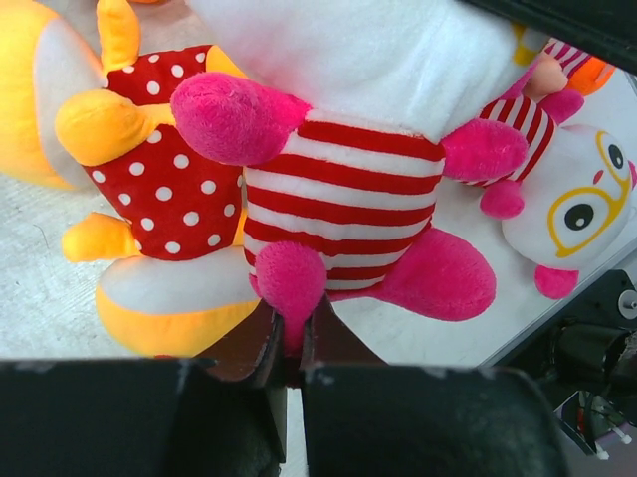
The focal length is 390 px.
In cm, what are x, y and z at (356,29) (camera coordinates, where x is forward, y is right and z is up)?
(11.4, 1.2, 6.3)

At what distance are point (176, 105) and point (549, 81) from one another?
0.324 meters

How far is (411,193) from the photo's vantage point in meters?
0.138

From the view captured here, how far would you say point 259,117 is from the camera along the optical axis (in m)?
0.121

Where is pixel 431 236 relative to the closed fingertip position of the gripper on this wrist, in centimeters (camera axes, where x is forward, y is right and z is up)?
(1.6, 5.4, 2.0)

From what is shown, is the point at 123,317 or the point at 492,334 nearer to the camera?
the point at 123,317

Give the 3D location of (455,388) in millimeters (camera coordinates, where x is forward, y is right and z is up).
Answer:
(32, 11, -12)

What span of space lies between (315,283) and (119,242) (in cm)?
15.3

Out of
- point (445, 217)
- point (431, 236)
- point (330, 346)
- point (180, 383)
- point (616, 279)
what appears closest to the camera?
point (180, 383)

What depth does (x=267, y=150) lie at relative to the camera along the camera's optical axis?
13.0 centimetres

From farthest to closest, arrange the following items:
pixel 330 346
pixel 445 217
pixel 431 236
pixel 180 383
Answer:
pixel 445 217 > pixel 431 236 > pixel 330 346 > pixel 180 383

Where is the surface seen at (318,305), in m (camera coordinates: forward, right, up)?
(0.113, 0.001, -0.018)

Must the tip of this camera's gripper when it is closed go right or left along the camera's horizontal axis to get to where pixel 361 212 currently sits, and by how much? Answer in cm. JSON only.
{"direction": "right", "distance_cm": 2.1}

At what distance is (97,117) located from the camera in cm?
19.0

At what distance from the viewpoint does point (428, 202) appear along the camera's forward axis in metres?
0.145

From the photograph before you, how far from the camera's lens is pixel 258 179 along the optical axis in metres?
0.139

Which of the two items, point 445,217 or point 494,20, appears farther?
point 445,217

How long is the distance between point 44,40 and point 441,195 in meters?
0.310

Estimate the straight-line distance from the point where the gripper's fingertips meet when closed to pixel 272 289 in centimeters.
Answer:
3.1

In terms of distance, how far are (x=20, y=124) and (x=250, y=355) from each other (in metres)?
0.222

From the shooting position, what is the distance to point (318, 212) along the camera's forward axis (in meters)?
0.136

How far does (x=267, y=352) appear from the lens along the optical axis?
81mm

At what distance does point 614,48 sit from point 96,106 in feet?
0.667

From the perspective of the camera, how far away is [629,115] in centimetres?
41.4

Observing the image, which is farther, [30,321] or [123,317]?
[30,321]

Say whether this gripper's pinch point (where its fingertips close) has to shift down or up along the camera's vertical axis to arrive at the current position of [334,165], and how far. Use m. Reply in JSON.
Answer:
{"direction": "up", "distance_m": 0.043}

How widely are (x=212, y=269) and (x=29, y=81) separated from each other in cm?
14.3
